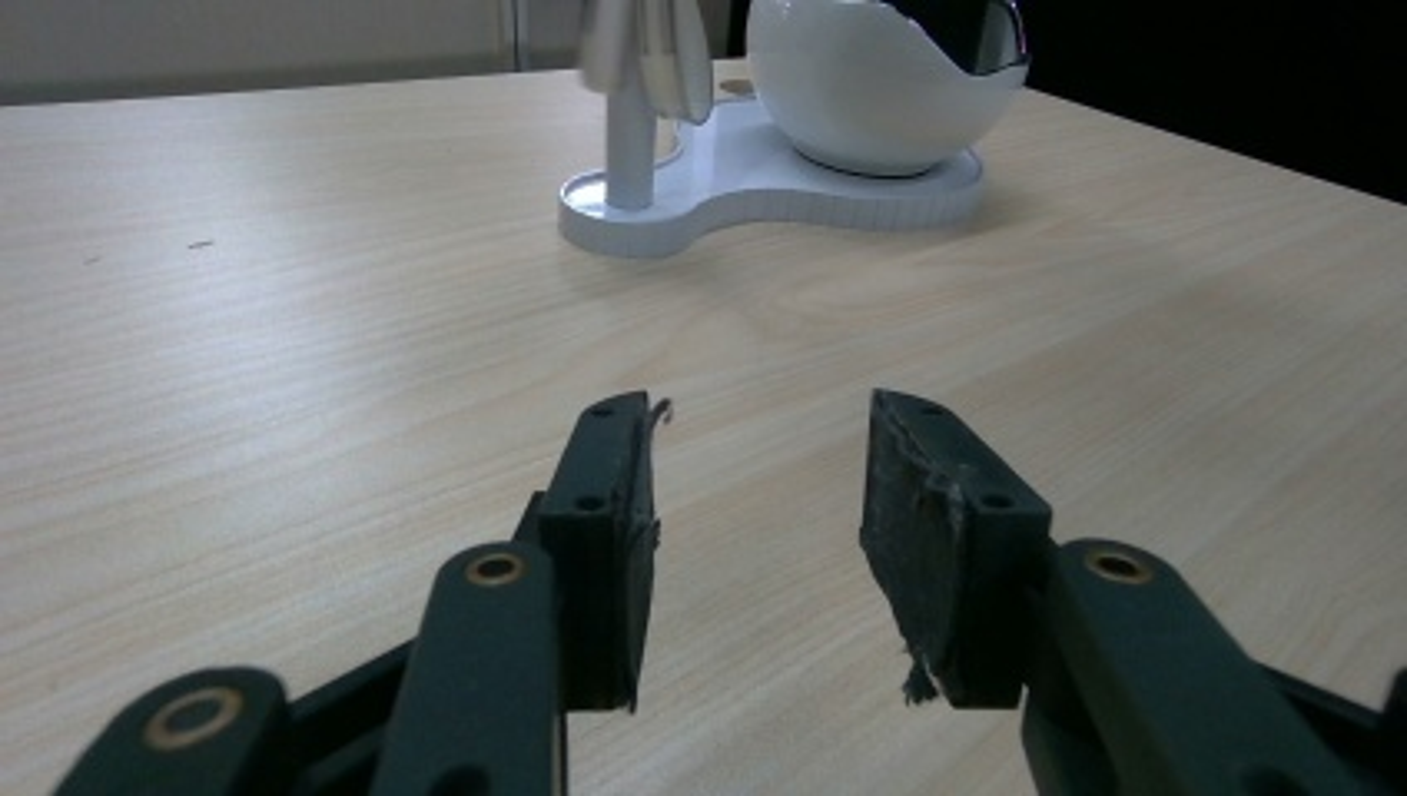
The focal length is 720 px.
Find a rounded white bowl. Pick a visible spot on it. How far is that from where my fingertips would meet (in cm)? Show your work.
Where the fingertips would meet: pixel (765, 445), depth ≈ 11.4 cm
Rounded white bowl: pixel (871, 101), depth ≈ 31.0 cm
Forward = object depth − fingertip depth = 31.0 − 11.4 = 19.6 cm
Right of the fingertips ≈ 6.3 cm
Down from the fingertips ≈ -13.6 cm
Total distance = √(forward² + right² + down²) = √(19.6² + 6.3² + (-13.6)²) = 24.7 cm
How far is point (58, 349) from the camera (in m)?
0.21
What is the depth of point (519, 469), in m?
0.19
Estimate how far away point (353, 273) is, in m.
0.26
